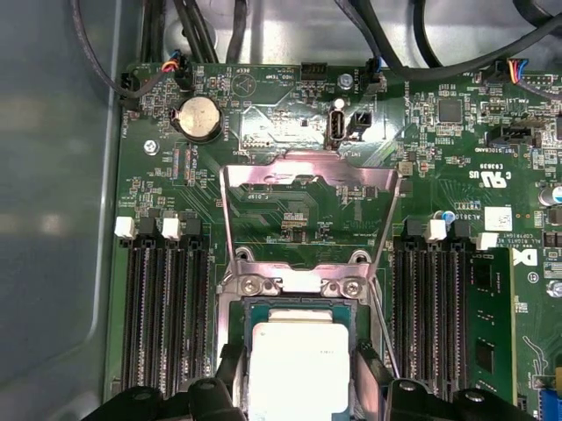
[request] Point (434, 239) nearer to the lens than point (484, 403)? (Y/N)
[reply] N
[request] How far from point (254, 123) is point (434, 239)?
[reply] 9.9 cm
[request] How far does point (306, 365) lie from the point of view of this shot?
[reply] 15.2 cm
[request] Which is nearest the camera out of point (254, 123) and point (32, 134)?
[reply] point (32, 134)
[request] How far apart are point (32, 134) and point (484, 403) in real space, point to point?
[reply] 16.1 cm
